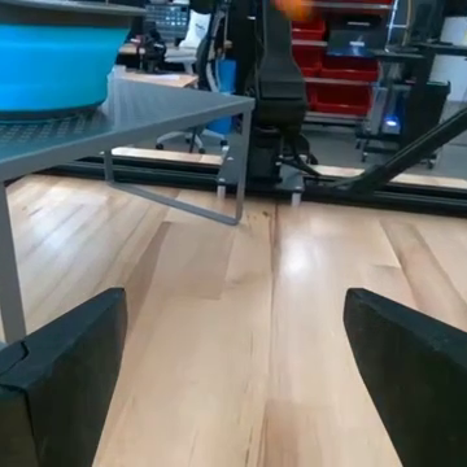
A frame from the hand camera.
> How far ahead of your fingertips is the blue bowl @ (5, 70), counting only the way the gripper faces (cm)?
19.9 centimetres
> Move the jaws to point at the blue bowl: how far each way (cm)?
13.9 centimetres to the left and 6.5 centimetres up
